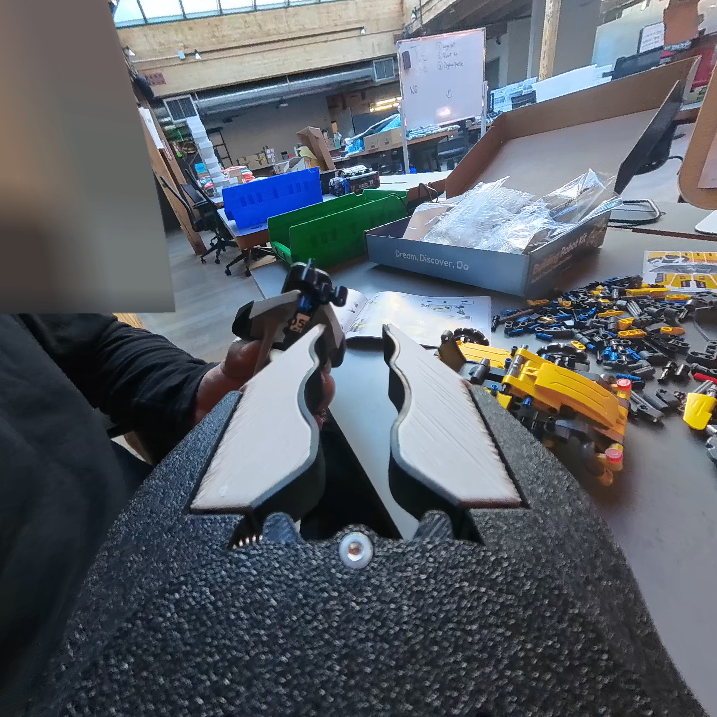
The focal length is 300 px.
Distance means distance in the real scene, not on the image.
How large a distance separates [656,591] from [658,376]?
17.7cm

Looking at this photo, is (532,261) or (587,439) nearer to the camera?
(587,439)

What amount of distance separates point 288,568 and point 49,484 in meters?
0.239

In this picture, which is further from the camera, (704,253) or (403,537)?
(704,253)

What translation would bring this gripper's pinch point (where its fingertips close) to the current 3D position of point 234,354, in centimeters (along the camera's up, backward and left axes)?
(-1.1, -10.3, 10.5)

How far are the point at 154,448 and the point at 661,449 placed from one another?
491 millimetres

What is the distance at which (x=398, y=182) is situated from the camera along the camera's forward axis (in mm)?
1067

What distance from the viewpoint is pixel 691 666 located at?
5.04 inches

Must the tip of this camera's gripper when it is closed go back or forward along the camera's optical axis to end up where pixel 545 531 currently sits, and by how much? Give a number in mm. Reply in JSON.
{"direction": "back", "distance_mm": 94}

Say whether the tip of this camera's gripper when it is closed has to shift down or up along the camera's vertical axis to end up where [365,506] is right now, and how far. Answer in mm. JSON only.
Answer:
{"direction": "down", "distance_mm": 125}

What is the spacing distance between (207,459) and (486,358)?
24.0 centimetres

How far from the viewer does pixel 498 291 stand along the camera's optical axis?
410mm

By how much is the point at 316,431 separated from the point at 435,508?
0.111 ft

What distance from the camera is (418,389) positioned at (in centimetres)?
9.5

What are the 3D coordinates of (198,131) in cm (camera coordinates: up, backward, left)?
(272.8, -361.7, 192.0)

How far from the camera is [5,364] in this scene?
214mm

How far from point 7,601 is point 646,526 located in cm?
33.5

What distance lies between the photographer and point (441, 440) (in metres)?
0.077

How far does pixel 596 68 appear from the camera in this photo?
3.525 meters

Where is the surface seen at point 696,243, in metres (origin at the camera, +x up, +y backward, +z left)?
(0.162, -0.424, -0.477)

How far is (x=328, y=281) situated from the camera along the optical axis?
15.2 centimetres

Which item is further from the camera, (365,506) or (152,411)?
(152,411)

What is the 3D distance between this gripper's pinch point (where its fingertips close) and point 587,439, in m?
0.164

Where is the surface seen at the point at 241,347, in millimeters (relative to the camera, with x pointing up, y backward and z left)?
(9, -255, 99)

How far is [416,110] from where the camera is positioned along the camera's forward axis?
273.2 cm

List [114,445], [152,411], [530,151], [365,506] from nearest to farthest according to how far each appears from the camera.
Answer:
[365,506]
[114,445]
[152,411]
[530,151]

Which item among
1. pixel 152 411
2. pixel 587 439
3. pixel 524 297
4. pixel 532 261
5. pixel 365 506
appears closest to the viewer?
pixel 587 439
